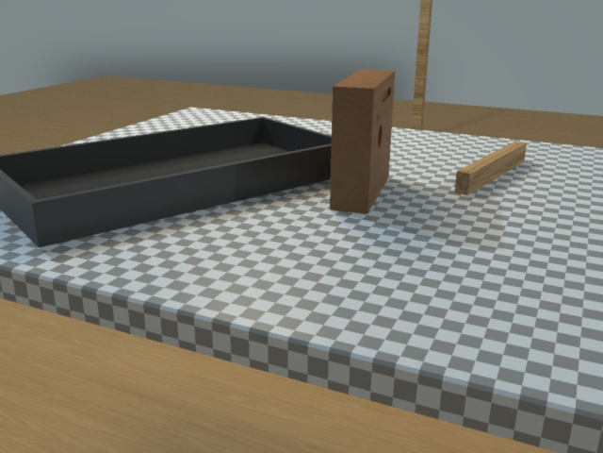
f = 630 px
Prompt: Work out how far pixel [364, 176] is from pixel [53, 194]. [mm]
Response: 305mm

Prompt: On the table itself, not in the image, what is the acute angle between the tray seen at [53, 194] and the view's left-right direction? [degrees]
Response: 38 deg

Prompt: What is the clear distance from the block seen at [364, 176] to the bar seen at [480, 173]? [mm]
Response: 74mm

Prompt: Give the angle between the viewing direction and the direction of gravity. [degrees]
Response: 69 deg

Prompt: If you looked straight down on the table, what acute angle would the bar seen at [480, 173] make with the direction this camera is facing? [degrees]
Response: 38 deg

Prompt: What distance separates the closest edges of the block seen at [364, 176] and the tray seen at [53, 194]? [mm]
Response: 5mm

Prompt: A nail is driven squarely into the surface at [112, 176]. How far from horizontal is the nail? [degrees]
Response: 90 deg

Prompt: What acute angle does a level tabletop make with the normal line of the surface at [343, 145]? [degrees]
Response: 0 deg

